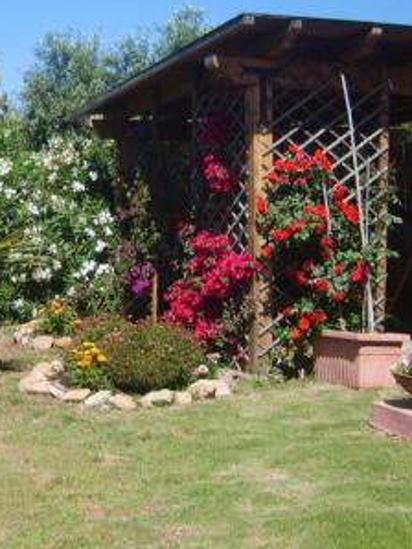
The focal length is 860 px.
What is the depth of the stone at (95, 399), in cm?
703.9
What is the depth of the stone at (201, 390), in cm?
714.1
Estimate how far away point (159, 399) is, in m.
6.98
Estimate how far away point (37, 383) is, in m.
7.50
